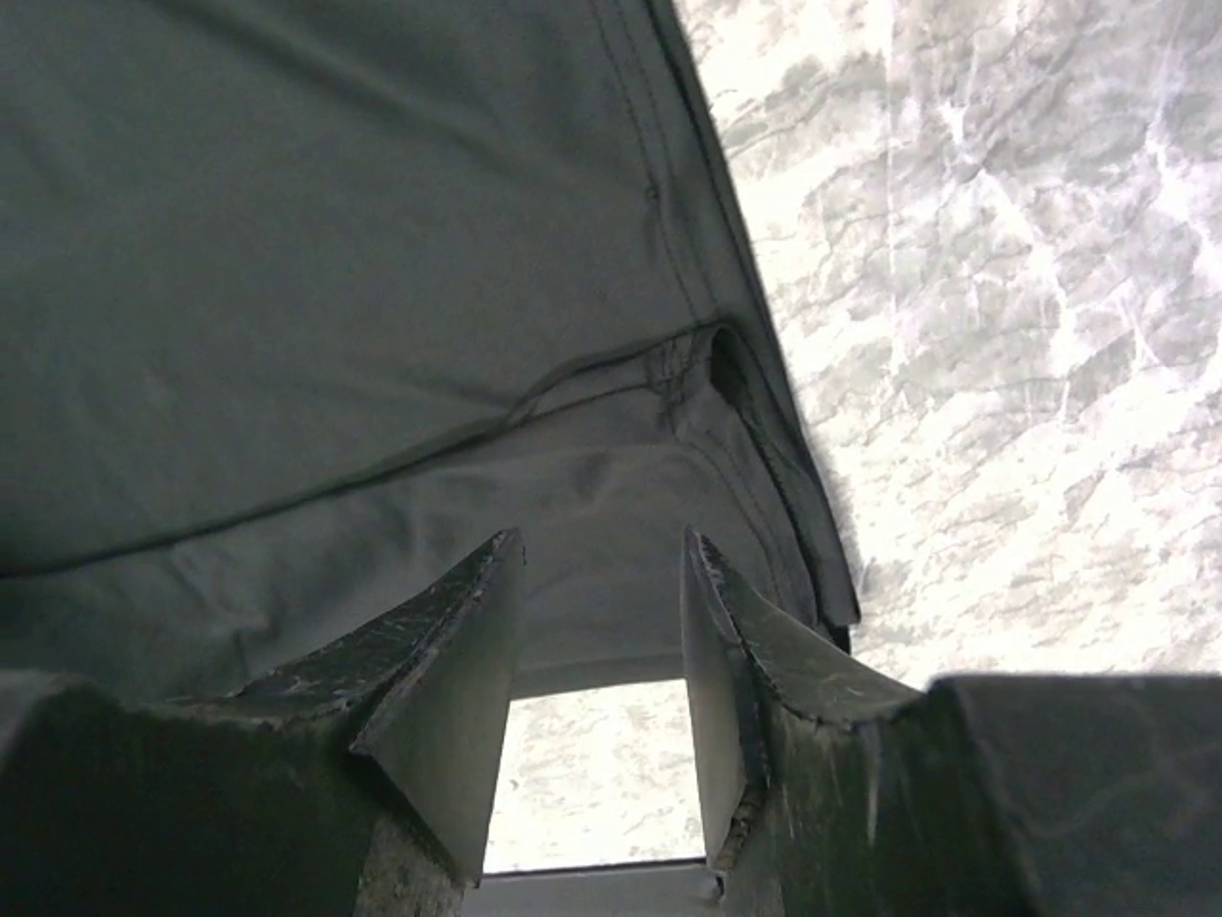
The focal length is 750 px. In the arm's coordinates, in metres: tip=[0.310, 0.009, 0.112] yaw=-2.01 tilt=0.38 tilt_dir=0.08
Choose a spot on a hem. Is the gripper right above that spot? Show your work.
Hem: at (592, 673)
Going straight down, the gripper lands at: (676, 347)
Error right in the image ~ -0.031 m
Error up in the image ~ -0.150 m
Image right, in the arm's axes = (cos(yaw), sin(yaw)) = (cos(-2.01), sin(-2.01)) = (-0.425, -0.905)
Image up, in the arm's axes = (-sin(yaw), cos(yaw)) = (0.905, -0.425)
Move = error right * image right + error up * image up = -0.031 * (-0.425, -0.905) + (-0.150) * (0.905, -0.425) = (-0.123, 0.092) m
Goal = tip + move = (0.310, 0.009) + (-0.123, 0.092) = (0.187, 0.101) m
Length of the move = sqrt((-0.123)**2 + 0.092**2) = 0.154 m
Lined up (within 0.02 m)? 0.154 >= 0.02, so no
